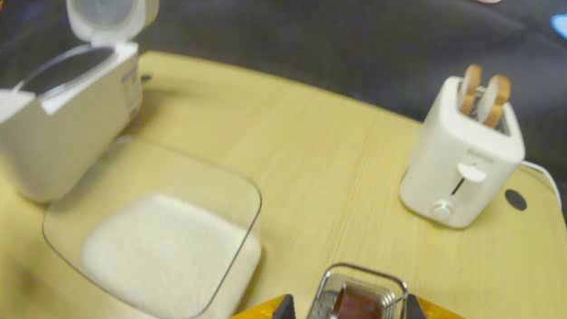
Who's closer to the camera, point [326, 128] or point [134, 54]?
=> point [134, 54]
Who's closer to the camera, point [452, 113] or point [364, 132]?
=> point [452, 113]
Who's closer to the camera, point [130, 166] or point [335, 12]?
=> point [130, 166]
